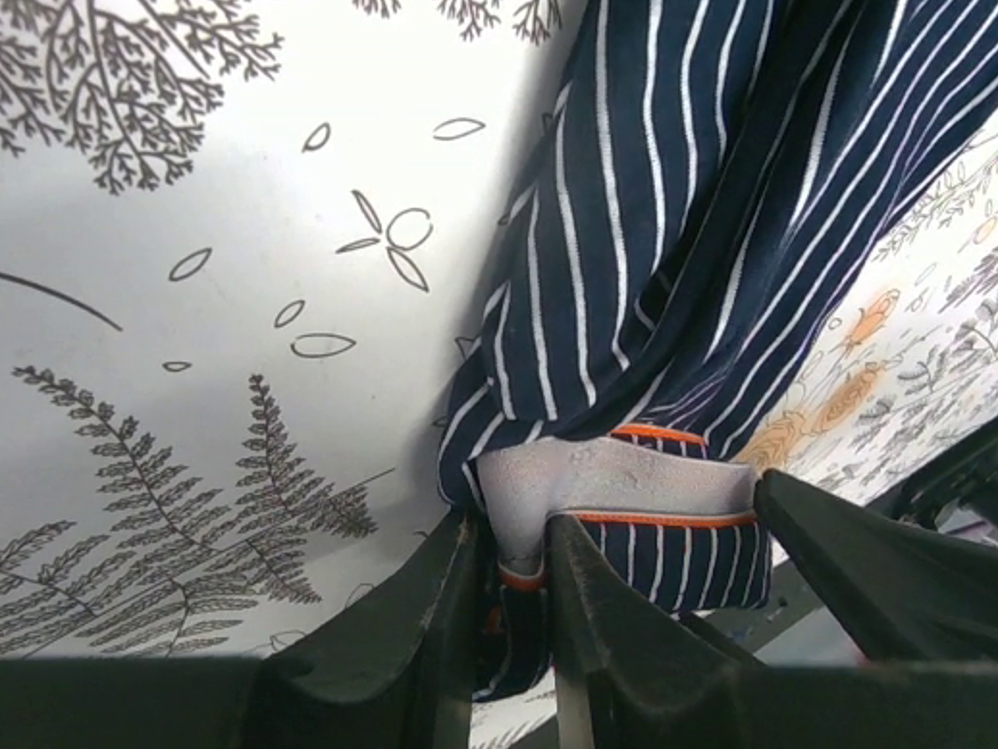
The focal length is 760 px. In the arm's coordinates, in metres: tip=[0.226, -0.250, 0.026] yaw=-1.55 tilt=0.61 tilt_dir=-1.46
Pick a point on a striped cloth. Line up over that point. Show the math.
Striped cloth: pixel (754, 116)
Going straight down, the gripper lands at: (511, 527)
Gap right in the picture ≈ 0.042 m
Gap up in the picture ≈ 0.072 m
Picture right, in the arm's axes = (cos(yaw), sin(yaw)) = (cos(-1.55), sin(-1.55)) = (0.021, -1.000)
Picture up, in the arm's axes = (-sin(yaw), cos(yaw)) = (1.000, 0.021)
Move = gap right × picture right + gap up × picture up = 0.042 × (0.021, -1.000) + 0.072 × (1.000, 0.021) = (0.073, -0.040) m
Goal = tip + move = (0.226, -0.250) + (0.073, -0.040) = (0.299, -0.290) m
Distance to move = √(0.073² + (-0.040)²) = 0.083 m
Lined up before the move (within 0.02 m)? 0.083 ≥ 0.02, so no
